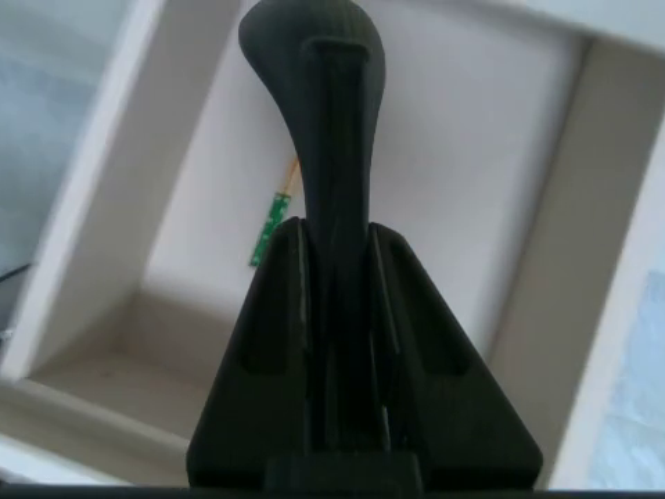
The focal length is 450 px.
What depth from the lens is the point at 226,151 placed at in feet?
1.39

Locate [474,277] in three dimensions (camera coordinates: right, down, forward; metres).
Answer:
(0.131, 0.026, 0.430)

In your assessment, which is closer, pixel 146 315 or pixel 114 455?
pixel 114 455

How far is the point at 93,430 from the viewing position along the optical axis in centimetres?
27.5

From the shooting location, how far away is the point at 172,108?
0.35 m

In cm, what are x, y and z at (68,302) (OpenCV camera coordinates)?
(-18.1, 3.7, 29.8)

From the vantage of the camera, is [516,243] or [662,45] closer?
[662,45]

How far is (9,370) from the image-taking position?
0.27m

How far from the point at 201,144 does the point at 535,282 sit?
31.9 cm

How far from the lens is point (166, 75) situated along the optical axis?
0.32 metres

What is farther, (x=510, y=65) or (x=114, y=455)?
(x=510, y=65)

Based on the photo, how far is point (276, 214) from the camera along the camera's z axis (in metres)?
0.41

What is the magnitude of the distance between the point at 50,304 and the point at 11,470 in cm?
9.5

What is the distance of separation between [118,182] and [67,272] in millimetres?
71

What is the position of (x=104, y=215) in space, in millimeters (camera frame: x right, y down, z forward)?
(-159, -24, 306)

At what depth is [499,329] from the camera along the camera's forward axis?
0.42 meters

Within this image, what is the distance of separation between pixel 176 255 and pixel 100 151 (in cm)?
15.7

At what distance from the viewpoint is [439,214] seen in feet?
1.41

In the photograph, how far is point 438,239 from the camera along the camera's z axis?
1.411 feet

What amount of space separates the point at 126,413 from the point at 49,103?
79.5 cm

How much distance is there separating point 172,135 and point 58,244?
5.44 inches
